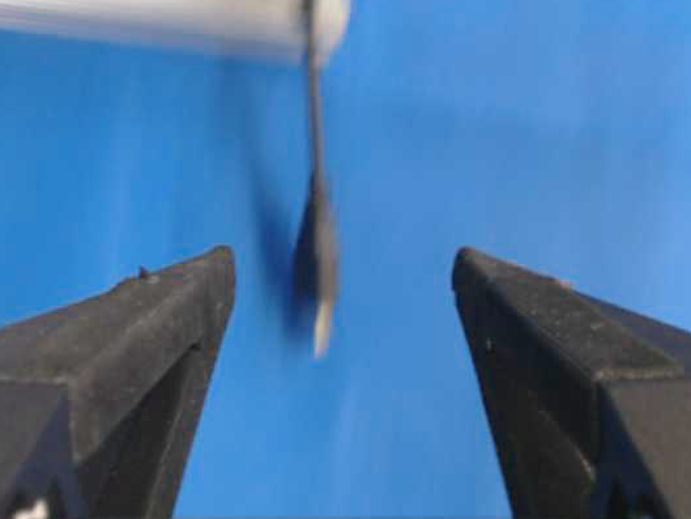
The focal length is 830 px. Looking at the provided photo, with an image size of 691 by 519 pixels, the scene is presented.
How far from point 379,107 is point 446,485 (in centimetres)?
12.4

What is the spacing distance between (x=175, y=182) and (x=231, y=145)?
0.068 feet

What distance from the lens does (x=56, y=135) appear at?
245mm

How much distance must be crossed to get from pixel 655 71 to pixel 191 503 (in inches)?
8.69

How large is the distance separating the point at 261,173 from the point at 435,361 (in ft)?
0.269

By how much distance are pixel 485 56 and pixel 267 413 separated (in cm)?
14.4

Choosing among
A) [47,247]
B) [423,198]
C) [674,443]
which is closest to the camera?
[674,443]

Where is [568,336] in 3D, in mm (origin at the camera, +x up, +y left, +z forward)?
(-9, -26, 96)

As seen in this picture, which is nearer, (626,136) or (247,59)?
(247,59)

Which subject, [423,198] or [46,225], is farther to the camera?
[423,198]

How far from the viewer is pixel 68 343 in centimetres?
9.1

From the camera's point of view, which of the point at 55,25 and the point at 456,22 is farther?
the point at 456,22

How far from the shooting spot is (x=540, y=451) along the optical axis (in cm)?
11.8

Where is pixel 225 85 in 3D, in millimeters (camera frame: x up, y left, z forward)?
(54, 37, 257)

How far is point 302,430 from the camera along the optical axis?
25.5 centimetres

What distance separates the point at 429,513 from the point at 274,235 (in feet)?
0.326

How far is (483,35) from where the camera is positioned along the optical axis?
29.2 centimetres

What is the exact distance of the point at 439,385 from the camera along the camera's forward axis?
0.880 feet

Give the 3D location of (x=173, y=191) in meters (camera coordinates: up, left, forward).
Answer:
(0.021, 0.052, 0.252)

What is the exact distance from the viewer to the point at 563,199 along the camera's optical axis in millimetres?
288

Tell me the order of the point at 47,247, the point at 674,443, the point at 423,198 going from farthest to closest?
the point at 423,198
the point at 47,247
the point at 674,443

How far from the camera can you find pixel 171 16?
0.815 feet

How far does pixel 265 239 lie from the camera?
0.842 ft
